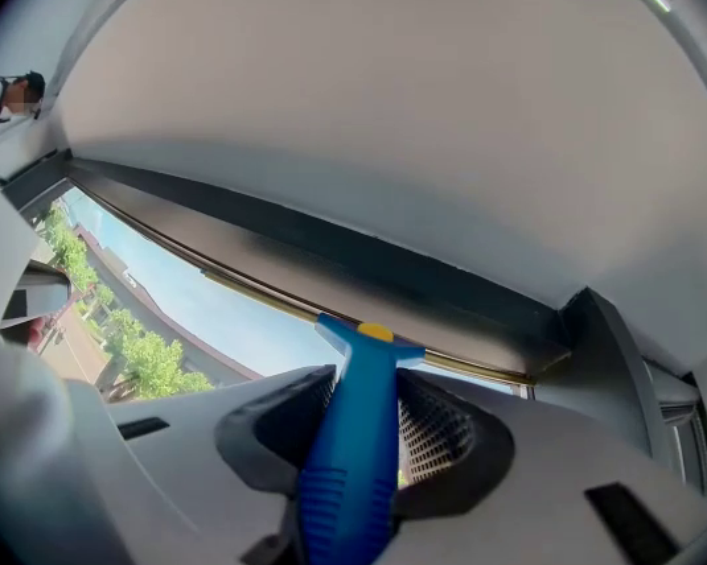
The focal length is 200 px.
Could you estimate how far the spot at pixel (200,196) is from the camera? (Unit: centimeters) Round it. 22
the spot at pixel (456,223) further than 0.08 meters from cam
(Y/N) Y.
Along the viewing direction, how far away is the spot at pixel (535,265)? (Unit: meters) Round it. 0.15
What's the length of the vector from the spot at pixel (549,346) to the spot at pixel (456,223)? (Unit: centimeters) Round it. 19
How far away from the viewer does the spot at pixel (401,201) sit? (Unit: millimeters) 159
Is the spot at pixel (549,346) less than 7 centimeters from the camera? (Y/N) N.
